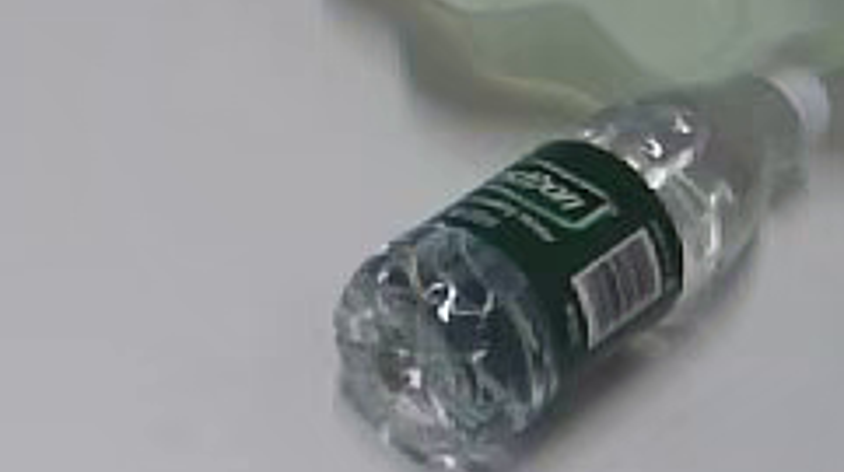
| the bottle grasp width | 2.3 inches |
| measured depth of the bottle | 17.1 inches |
